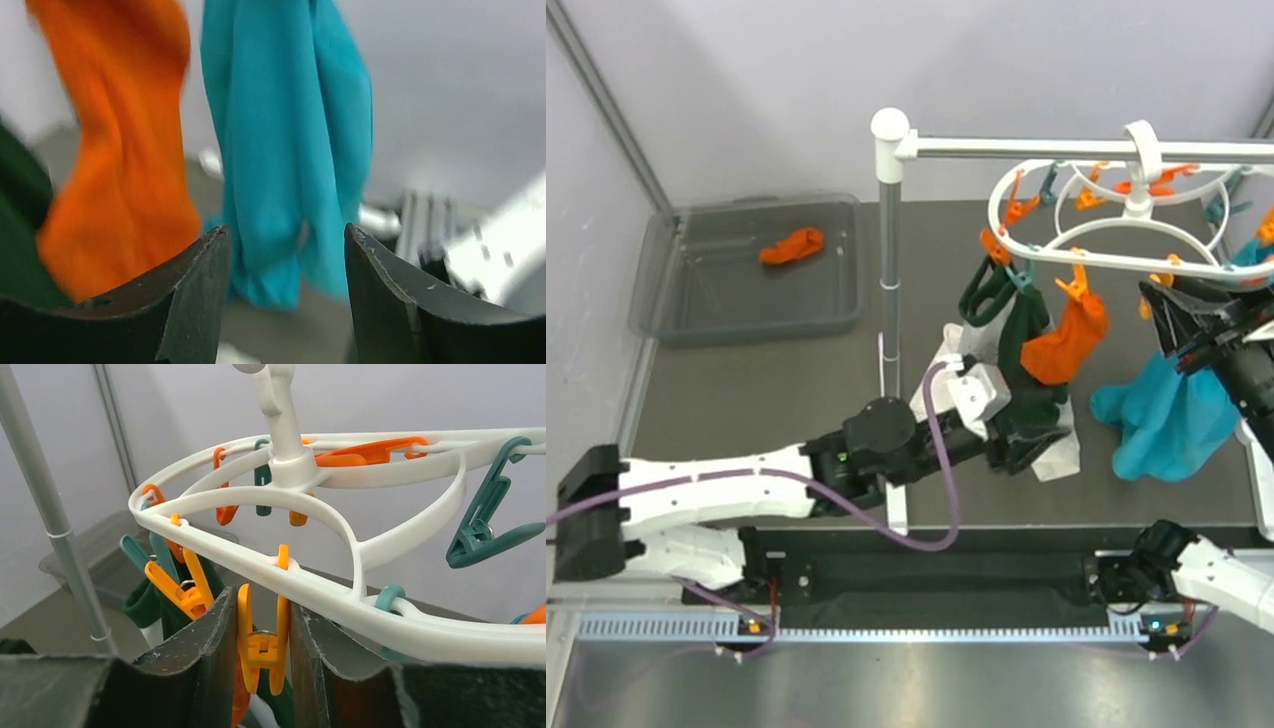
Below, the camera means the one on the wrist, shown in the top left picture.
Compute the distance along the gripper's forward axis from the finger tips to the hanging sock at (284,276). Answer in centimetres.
about 13.3 centimetres
